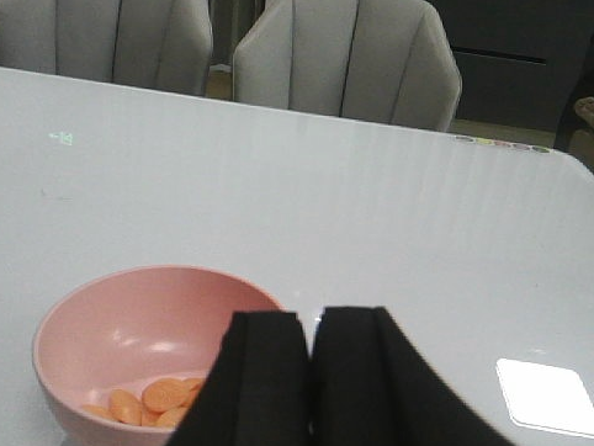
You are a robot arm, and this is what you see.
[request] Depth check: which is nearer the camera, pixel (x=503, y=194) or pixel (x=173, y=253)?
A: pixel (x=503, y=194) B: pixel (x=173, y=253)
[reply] B
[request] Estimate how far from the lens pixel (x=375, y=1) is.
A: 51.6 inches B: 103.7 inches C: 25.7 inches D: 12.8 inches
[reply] A
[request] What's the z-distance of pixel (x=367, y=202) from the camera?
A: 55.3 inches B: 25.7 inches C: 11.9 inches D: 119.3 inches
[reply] B
